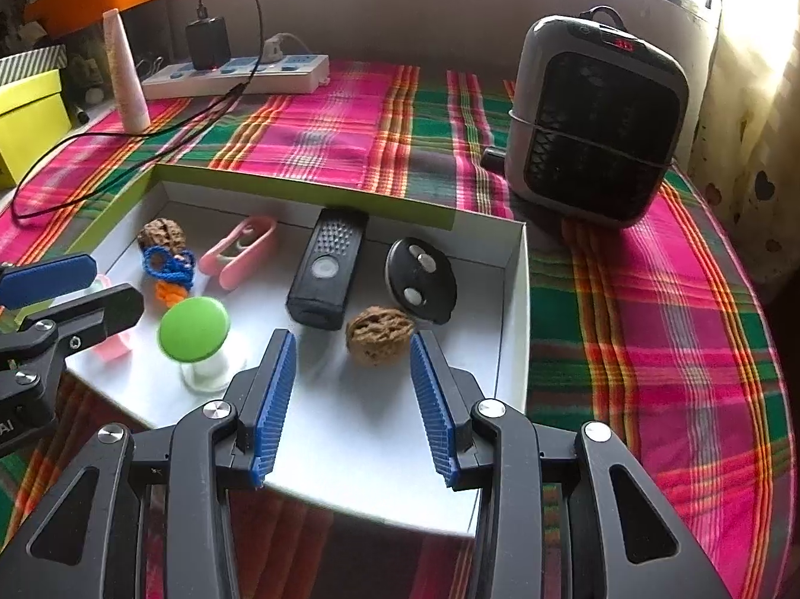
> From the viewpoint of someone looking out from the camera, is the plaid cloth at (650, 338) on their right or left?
right
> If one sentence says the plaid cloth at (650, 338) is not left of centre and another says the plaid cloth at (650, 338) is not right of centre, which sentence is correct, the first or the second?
the first
